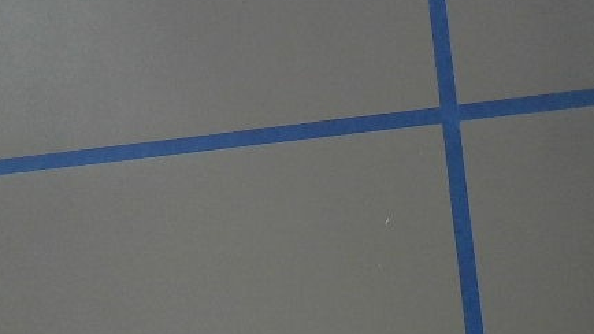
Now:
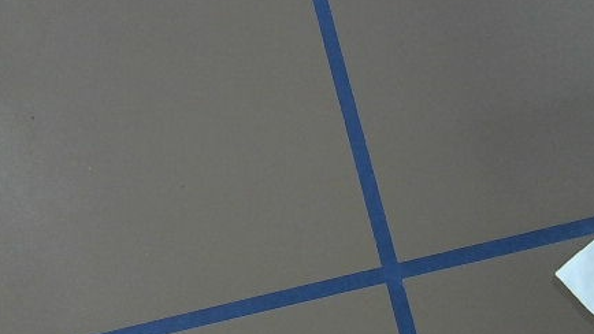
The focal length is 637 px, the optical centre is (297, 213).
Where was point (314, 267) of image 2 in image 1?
[371, 100]
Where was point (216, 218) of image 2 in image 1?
[277, 38]
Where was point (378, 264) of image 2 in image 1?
[436, 104]
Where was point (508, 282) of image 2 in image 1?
[568, 136]
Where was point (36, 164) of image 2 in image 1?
out of view
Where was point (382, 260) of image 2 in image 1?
[441, 101]
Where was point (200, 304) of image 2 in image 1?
[252, 124]
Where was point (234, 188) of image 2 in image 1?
[299, 9]
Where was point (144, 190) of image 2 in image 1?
[205, 2]
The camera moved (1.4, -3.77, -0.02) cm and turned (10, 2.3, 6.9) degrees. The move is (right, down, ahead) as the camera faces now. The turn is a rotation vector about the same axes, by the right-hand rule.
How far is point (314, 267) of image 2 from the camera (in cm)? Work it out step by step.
In image 1: (371, 100)
Lens distortion: small
With the camera's turn undone = (371, 100) rotated by (-10, -2.3, -6.9) degrees = (337, 206)
Shift in y = 206 - 267 = -61 px
Pixels from centre = 206 - 213 = -7 px
Depth = (focal length * move down - pixels from centre * move ahead) / shift = (637 * (-3.77) - (-7) * (-0.02)) / (-61) = (-2401.49 - 0.14) / (-61) = -2401.63 / (-61) = 39.4 cm
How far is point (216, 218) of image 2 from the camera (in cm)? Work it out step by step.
In image 1: (277, 38)
Lens distortion: small
With the camera's turn undone = (277, 38) rotated by (-10, -2.3, -6.9) degrees = (239, 158)
Shift in y = 158 - 218 = -60 px
Pixels from centre = 158 - 213 = -55 px
Depth = (focal length * move down - pixels from centre * move ahead) / shift = (637 * (-3.77) - (-55) * (-0.02)) / (-60) = (-2401.49 - 1.1) / (-60) = -2402.59 / (-60) = 40.0 cm
